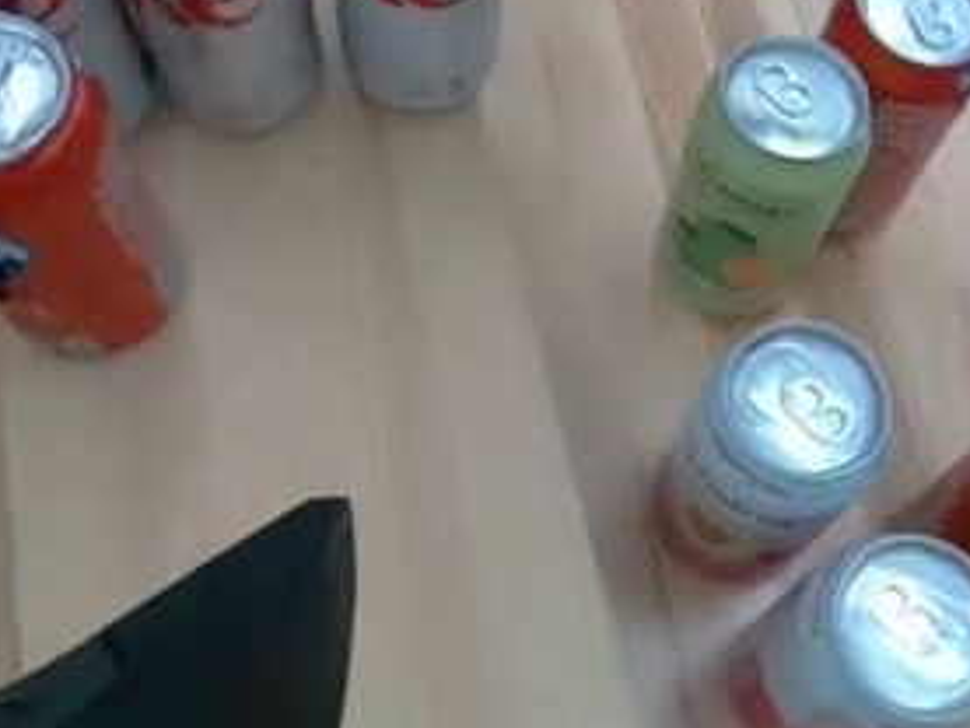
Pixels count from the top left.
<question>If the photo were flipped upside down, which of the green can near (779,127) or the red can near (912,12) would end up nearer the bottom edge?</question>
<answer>the red can</answer>
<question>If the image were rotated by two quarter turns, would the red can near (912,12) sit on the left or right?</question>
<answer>left</answer>
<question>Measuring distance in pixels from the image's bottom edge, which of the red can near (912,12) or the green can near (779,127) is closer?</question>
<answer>the green can</answer>
